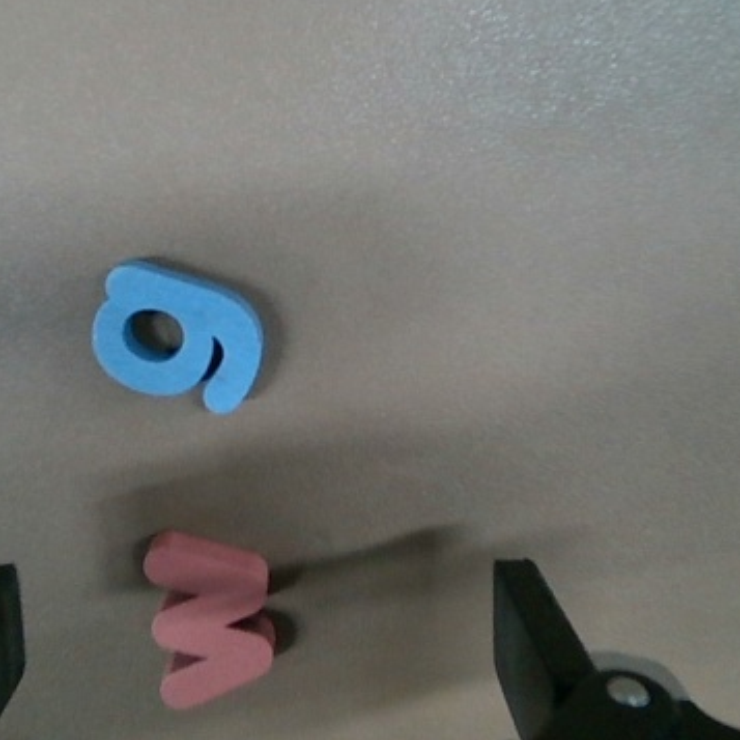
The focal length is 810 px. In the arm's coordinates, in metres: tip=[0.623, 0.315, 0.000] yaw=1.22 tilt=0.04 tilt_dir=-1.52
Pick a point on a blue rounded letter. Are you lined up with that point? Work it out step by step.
Blue rounded letter: at (177, 336)
Where the gripper would land: (258, 573)
Error right in the picture ≈ -0.015 m
Error up in the picture ≈ 0.049 m
Picture right, in the arm's axes = (cos(yaw), sin(yaw)) = (cos(1.22), sin(1.22)) = (0.344, 0.939)
Picture up, in the arm's axes = (-sin(yaw), cos(yaw)) = (-0.939, 0.344)
Move = error right · picture right + error up · picture up = -0.015 · (0.344, 0.939) + 0.049 · (-0.939, 0.344) = (-0.051, 0.003) m
New position = tip + move = (0.623, 0.315) + (-0.051, 0.003) = (0.572, 0.318) m
Length of the move = √((-0.051)² + 0.003²) = 0.051 m
Lined up (within 0.02 m)? 0.051 ≥ 0.02, so no
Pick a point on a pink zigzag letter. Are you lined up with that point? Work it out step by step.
Pink zigzag letter: at (208, 614)
Where the gripper would land: (258, 573)
Error right in the picture ≈ -0.010 m
Error up in the picture ≈ -0.007 m
Picture right, in the arm's axes = (cos(yaw), sin(yaw)) = (cos(1.22), sin(1.22)) = (0.344, 0.939)
Picture up, in the arm's axes = (-sin(yaw), cos(yaw)) = (-0.939, 0.344)
Move = error right · picture right + error up · picture up = -0.010 · (0.344, 0.939) + (-0.007) · (-0.939, 0.344) = (0.003, -0.012) m
New position = tip + move = (0.623, 0.315) + (0.003, -0.012) = (0.626, 0.303) m
Length of the move = √(0.003² + (-0.012)²) = 0.012 m
Lined up (within 0.02 m)? 0.012 < 0.02, so yes
